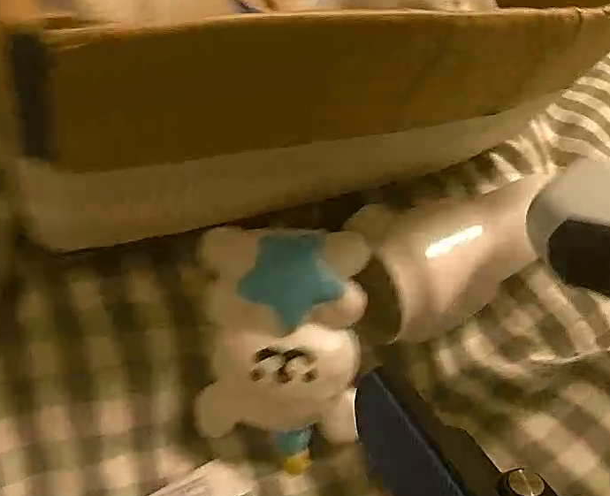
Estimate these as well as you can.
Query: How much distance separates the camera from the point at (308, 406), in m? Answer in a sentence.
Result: I'd estimate 0.157 meters.
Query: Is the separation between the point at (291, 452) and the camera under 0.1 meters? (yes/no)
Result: no
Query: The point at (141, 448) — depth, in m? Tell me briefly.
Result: Roughly 0.154 meters from the viewpoint.
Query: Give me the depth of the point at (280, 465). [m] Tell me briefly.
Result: 0.165 meters or so.
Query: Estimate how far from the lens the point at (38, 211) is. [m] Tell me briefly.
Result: 0.123 meters or so.
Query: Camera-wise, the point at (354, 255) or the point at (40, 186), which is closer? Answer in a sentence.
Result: I'd say the point at (40, 186).
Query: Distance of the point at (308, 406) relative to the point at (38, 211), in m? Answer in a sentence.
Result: My estimate is 0.094 meters.
